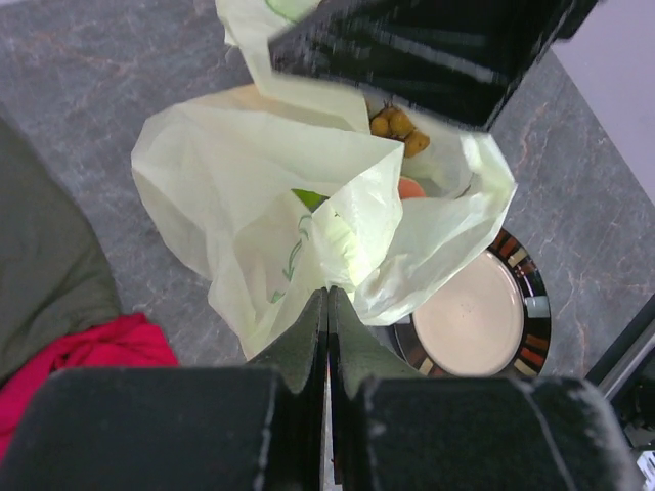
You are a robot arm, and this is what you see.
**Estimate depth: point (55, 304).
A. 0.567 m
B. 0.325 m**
B.

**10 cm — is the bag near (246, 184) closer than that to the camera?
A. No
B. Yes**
A.

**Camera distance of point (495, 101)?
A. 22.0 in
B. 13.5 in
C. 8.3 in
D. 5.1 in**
D.

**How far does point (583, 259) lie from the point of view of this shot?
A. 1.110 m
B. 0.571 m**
B.

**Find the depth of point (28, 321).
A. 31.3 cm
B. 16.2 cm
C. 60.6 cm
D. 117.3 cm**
A.

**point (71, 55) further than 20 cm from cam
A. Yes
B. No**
A.

